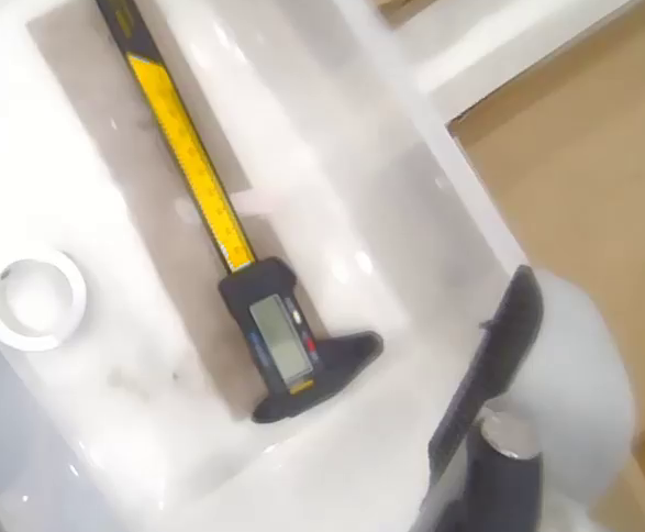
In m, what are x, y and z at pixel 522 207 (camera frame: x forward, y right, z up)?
(0.292, 0.100, 0.030)

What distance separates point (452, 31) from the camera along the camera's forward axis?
28.4cm

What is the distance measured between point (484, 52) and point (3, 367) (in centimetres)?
28.6

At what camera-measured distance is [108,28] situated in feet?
0.779

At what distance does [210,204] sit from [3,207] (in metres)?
0.098

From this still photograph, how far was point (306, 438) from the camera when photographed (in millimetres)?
264

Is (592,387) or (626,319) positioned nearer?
(592,387)

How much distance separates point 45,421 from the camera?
0.757ft

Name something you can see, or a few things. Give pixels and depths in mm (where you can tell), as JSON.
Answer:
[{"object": "metal ring", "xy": [36, 296]}, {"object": "yellow-and-black digital caliper", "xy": [190, 169], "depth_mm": 240}]

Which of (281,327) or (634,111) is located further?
(634,111)

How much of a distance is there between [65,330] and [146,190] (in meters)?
0.076

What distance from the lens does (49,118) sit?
23.2 cm

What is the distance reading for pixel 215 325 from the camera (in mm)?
251

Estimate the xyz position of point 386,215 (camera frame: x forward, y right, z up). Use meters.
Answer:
(0.273, 0.030, 0.024)

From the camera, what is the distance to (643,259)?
310 mm

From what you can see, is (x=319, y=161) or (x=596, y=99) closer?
(x=319, y=161)

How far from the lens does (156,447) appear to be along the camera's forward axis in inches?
9.63

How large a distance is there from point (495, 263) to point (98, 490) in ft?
0.669
